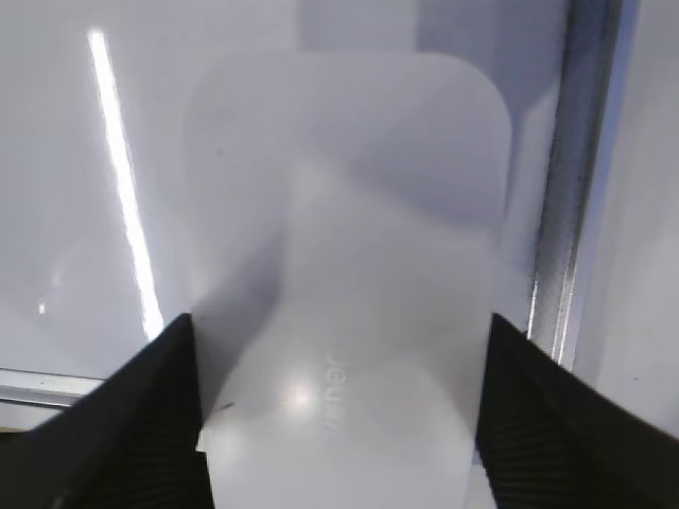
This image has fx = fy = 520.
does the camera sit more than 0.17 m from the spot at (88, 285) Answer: yes
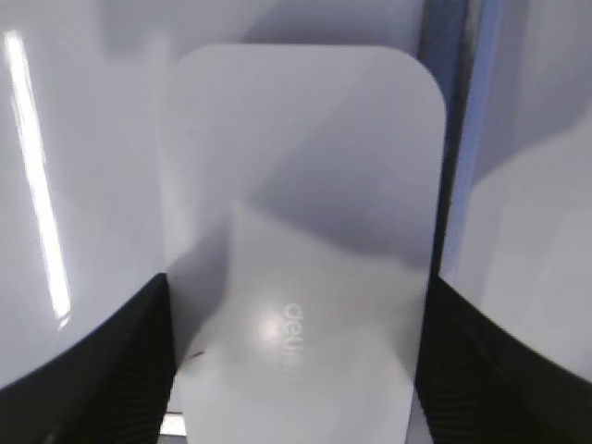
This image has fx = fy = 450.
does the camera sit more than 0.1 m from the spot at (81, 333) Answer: yes
